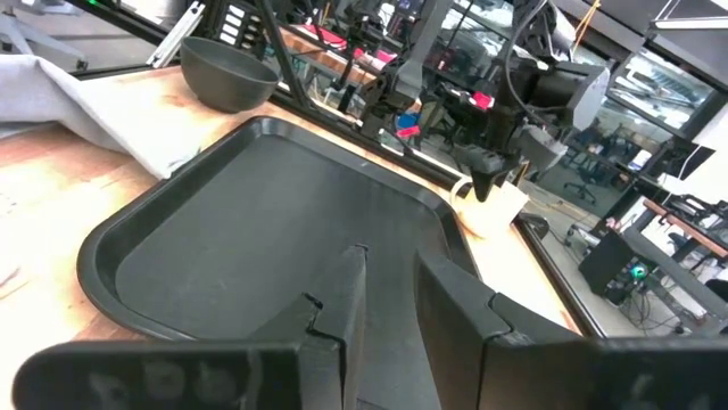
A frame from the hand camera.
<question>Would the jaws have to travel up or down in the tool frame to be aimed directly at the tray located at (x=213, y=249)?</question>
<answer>down</answer>
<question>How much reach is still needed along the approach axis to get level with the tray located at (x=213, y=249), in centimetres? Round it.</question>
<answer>18</answer>
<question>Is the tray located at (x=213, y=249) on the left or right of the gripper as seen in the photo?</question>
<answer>left</answer>
